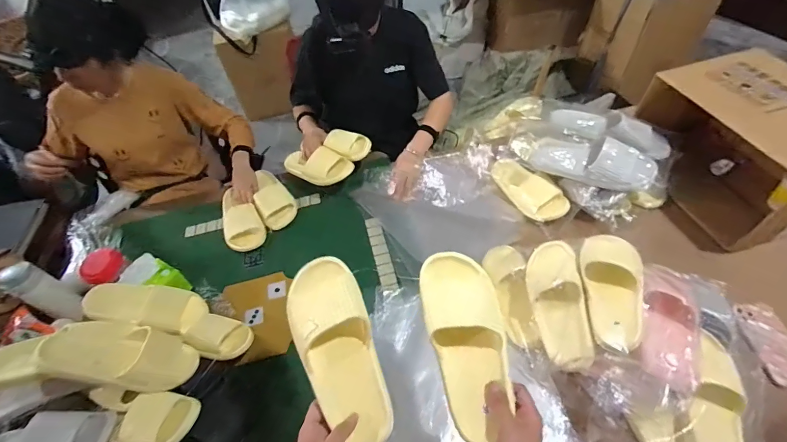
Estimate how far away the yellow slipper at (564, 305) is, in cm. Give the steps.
Opposite edges: (546, 242), (571, 371)
True size parallel to the image plane ≈ 25.7 cm
Size in pixels = √((571 - 546)² + (371 - 242)²) = 131 px
Focal length ≈ 380 px
Depth = focal length · true size / size in pixels = 380 · 25.7 / 131 = 74.5 cm
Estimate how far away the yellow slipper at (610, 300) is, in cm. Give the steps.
Opposite edges: (612, 235), (612, 350)
True size parallel to the image plane ≈ 21.2 cm
Size in pixels = 350 - 235 = 115 px
Depth = focal length · true size / size in pixels = 380 · 21.2 / 115 = 70.1 cm
